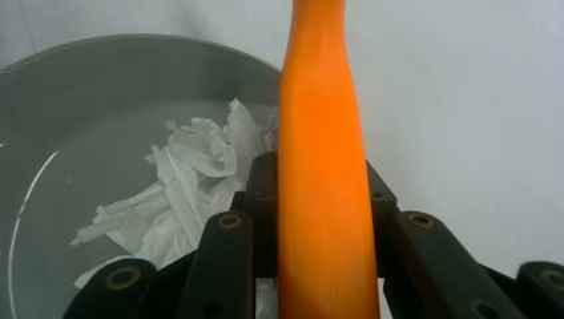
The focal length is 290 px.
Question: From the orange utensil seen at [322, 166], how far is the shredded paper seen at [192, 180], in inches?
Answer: Just about 3.4 inches.

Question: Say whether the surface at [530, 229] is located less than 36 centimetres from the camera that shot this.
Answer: yes

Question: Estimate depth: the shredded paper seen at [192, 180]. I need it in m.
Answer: I'd say 0.144 metres.

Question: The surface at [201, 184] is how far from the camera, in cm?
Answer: Somewhere near 14.4 centimetres.

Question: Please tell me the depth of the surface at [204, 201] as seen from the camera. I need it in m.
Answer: The camera is 0.137 metres from the surface at [204, 201].

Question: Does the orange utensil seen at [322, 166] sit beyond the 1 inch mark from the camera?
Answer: yes

